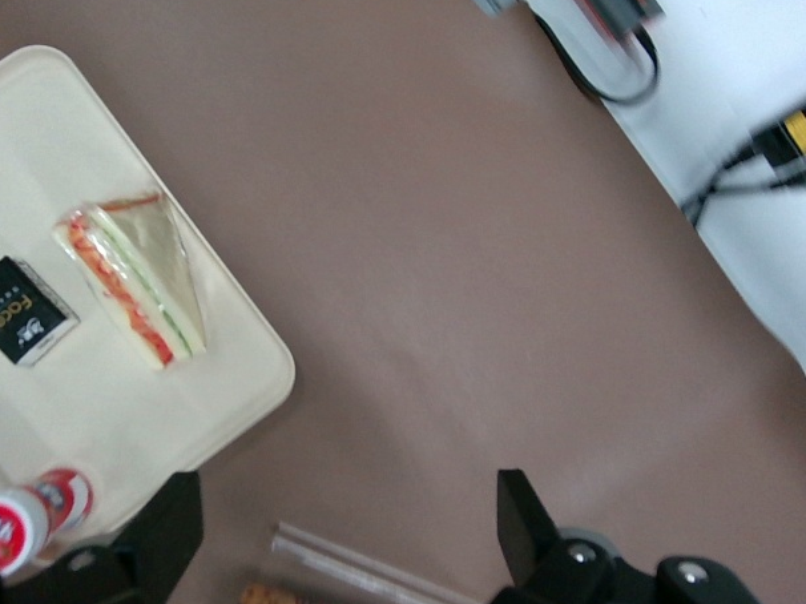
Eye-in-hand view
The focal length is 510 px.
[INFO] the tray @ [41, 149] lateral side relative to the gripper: left
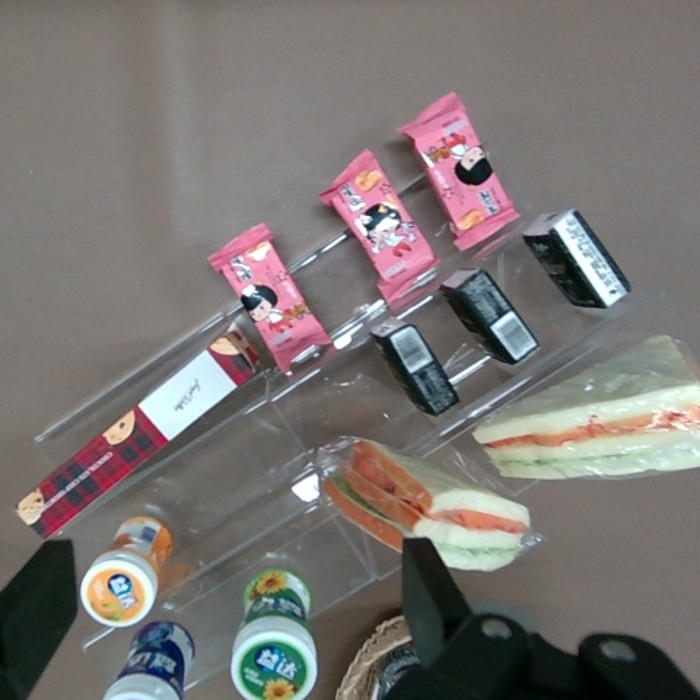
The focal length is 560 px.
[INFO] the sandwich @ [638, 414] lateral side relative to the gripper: right
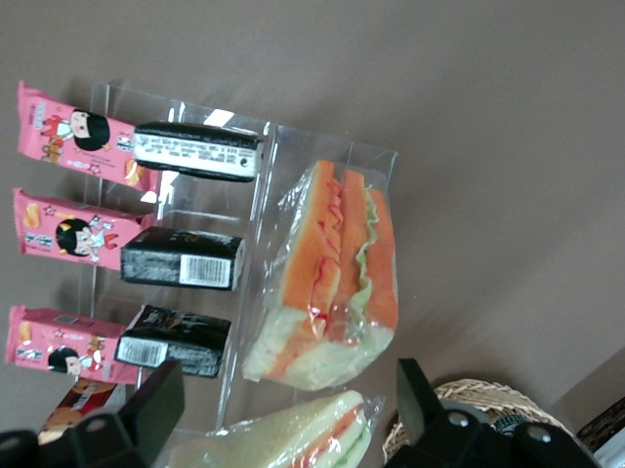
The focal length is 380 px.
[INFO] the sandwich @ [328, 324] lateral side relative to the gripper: right
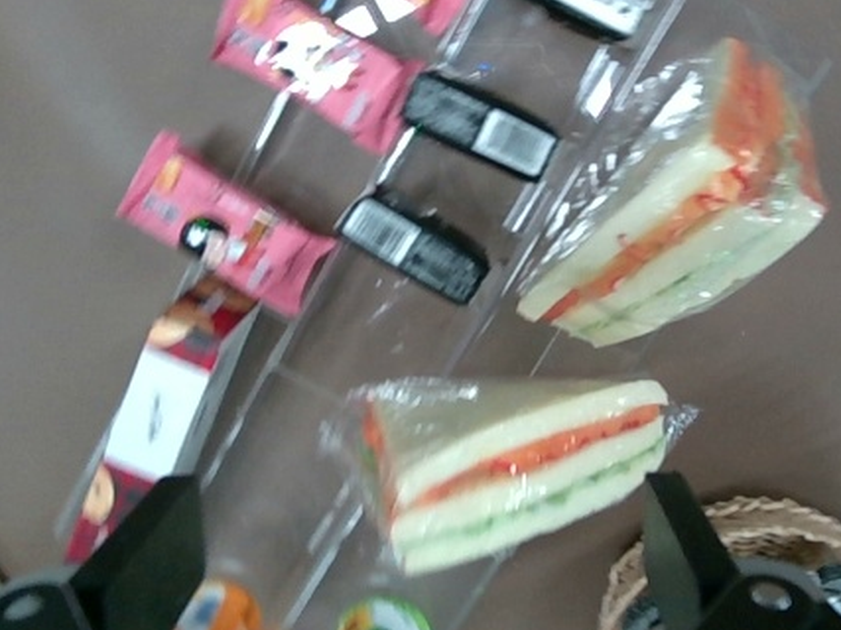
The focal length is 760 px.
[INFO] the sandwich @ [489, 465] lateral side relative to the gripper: right
